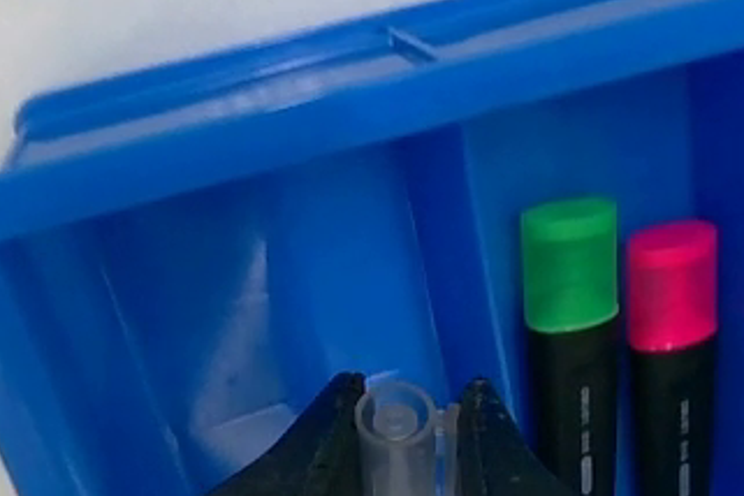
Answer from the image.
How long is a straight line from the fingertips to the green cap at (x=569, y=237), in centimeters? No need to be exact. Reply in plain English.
Measured from the fingertips, the green cap at (x=569, y=237) is 10cm away.

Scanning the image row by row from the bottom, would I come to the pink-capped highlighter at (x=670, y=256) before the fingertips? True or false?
False.

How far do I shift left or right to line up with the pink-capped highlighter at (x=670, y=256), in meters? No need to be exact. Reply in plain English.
With respect to the gripper tips, the lateral displacement of the pink-capped highlighter at (x=670, y=256) is 0.07m to the right.

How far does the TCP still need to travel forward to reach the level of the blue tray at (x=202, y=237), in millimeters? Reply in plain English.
The blue tray at (x=202, y=237) lies ahead of the gripper tips, along the gripper axis, by 71mm.

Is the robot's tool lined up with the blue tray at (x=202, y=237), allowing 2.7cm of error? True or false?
False.

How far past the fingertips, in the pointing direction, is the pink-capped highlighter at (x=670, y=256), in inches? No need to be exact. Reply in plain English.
The along-axis distance from the fingertips to the pink-capped highlighter at (x=670, y=256) works out to 3in.

